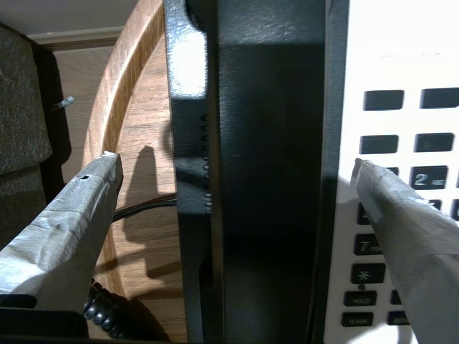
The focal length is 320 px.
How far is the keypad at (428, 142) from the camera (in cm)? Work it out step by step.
Real size ≈ 1.5 cm
Endpoints: (415, 143), (453, 142)
Size in the image = √((453 - 415)² + (143 - 142)²) = 38 px
Distance from the camera = focal length × real size / size in the image = 320 × 1.5 / 38 = 12.6 cm
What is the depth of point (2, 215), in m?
0.56
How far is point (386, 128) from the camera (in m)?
0.13
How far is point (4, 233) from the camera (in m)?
0.56
